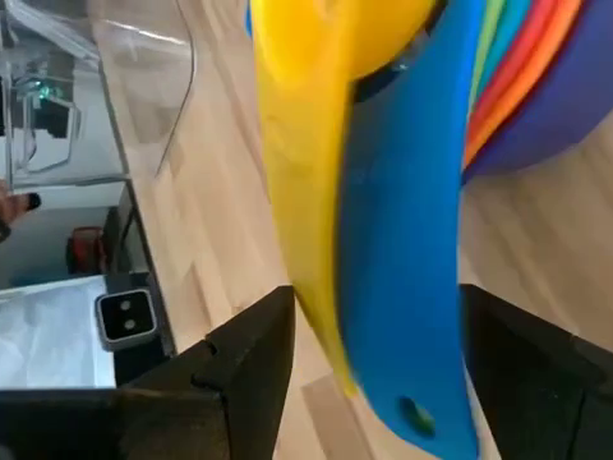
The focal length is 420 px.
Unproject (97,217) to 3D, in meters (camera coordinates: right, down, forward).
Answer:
(-2.069, -0.120, 4.288)

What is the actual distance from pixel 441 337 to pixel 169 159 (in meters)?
0.33

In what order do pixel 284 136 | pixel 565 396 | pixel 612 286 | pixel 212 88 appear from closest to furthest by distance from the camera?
pixel 565 396 < pixel 284 136 < pixel 612 286 < pixel 212 88

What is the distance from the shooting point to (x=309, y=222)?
0.271 ft

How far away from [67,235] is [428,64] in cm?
470.1

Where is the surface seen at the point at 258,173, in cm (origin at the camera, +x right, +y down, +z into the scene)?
(-2.7, -3.3, 24.3)

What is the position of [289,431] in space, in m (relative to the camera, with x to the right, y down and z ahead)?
(-0.010, 0.118, 0.242)

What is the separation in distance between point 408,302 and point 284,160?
1.46 inches

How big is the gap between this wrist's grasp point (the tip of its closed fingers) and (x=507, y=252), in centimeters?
4.9

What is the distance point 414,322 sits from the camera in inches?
3.02

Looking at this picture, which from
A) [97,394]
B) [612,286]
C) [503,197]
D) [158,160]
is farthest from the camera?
[158,160]

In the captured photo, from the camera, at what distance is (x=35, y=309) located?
59.5 cm

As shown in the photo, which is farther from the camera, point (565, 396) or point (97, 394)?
point (565, 396)

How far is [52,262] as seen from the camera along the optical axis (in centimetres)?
410.4

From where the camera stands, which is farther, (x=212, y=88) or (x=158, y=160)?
(x=158, y=160)

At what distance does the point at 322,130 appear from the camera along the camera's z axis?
6.9cm

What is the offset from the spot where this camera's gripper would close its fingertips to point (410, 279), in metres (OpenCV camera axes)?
(0.000, -0.010, -0.034)

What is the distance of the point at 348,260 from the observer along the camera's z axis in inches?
3.27

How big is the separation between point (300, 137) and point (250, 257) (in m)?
0.19

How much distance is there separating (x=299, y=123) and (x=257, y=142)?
0.17m

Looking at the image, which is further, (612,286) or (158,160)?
(158,160)

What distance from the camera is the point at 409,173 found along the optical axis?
6.6 cm

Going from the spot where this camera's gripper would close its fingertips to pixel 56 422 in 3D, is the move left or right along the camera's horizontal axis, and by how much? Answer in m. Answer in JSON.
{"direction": "left", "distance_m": 0.041}

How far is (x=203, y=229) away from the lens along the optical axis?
0.32 meters

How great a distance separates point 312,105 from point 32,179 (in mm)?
328

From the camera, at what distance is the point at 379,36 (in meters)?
0.06

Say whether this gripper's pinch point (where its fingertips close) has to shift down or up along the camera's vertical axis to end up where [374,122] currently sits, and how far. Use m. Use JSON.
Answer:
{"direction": "up", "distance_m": 0.037}
